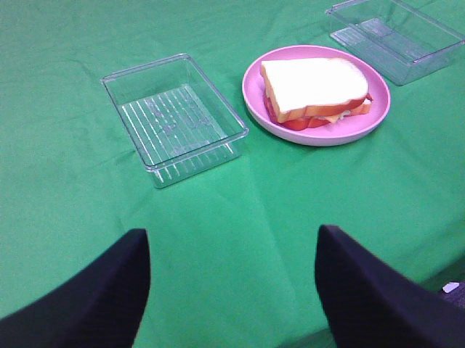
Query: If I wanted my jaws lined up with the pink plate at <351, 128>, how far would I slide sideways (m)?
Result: Measured left/right from the fingertips, the pink plate at <351, 128> sits 0.173 metres to the right.
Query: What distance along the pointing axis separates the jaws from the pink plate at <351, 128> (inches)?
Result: For the fingertips to be even with the pink plate at <351, 128>, the arm must advance 15.0 inches.
